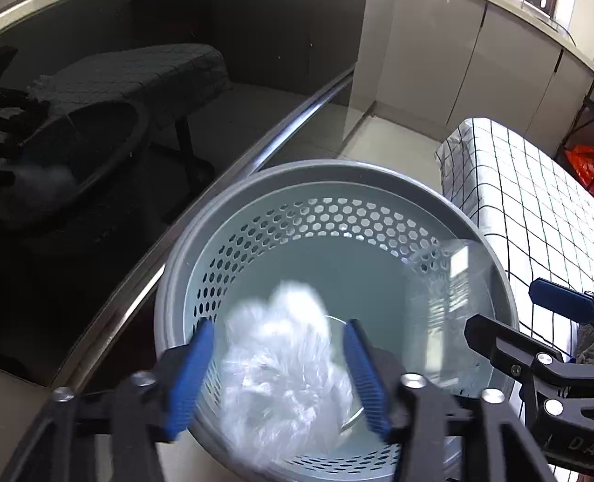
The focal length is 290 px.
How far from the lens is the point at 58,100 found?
0.114 metres

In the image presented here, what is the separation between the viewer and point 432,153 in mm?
1106

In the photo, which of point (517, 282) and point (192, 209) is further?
point (192, 209)

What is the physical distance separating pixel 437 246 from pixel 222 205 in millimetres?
196

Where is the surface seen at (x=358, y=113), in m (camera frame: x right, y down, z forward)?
(0.235, -0.473, 0.971)

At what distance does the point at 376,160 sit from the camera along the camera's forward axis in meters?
1.023

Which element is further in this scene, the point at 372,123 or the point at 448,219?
the point at 372,123

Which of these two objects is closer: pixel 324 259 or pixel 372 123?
pixel 324 259

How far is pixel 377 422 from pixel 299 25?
447 millimetres

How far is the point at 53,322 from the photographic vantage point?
17.0cm

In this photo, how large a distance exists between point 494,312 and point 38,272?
0.356 m

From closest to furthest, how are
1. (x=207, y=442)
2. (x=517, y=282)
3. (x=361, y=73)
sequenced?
1. (x=207, y=442)
2. (x=517, y=282)
3. (x=361, y=73)

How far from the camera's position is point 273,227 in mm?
272

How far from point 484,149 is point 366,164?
0.271m

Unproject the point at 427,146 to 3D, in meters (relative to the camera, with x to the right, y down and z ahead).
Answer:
(0.590, -0.427, 1.140)

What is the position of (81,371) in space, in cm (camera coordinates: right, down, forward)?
(-21.7, 13.1, 20.4)

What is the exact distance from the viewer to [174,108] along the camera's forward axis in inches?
8.61

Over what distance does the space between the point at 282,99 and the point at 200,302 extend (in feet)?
1.075

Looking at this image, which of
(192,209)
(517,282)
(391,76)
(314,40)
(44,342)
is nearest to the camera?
(44,342)

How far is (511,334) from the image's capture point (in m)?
0.092

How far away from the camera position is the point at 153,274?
0.273m

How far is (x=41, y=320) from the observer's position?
0.156 meters

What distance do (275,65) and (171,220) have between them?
242 millimetres
